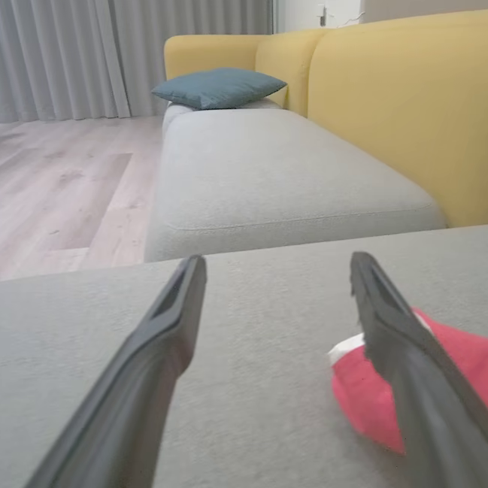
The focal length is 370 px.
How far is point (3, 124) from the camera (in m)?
3.191
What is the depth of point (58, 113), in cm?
333.4
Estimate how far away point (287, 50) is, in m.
1.811
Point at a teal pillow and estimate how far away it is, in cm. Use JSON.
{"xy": [220, 88], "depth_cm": 162.1}
